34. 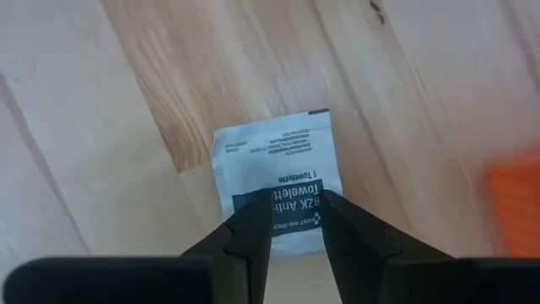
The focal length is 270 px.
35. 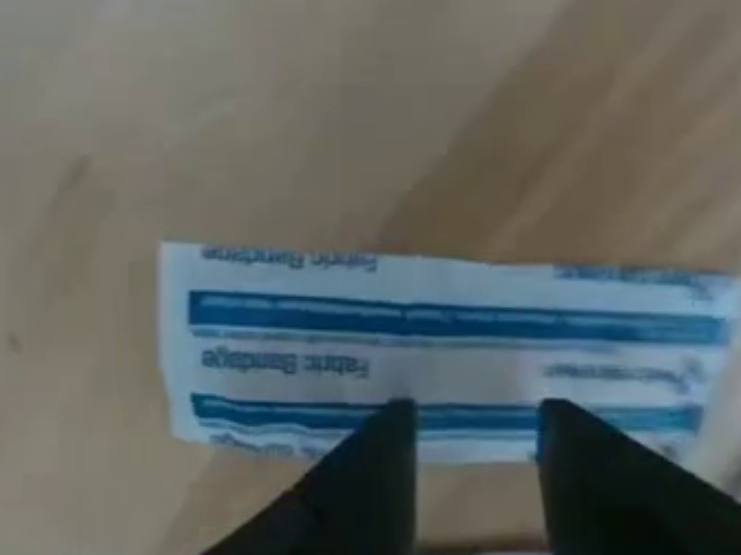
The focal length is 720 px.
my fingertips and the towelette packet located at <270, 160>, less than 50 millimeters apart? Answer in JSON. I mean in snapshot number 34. {"result": true}
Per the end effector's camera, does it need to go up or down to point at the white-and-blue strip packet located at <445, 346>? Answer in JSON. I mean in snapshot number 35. {"result": "up"}
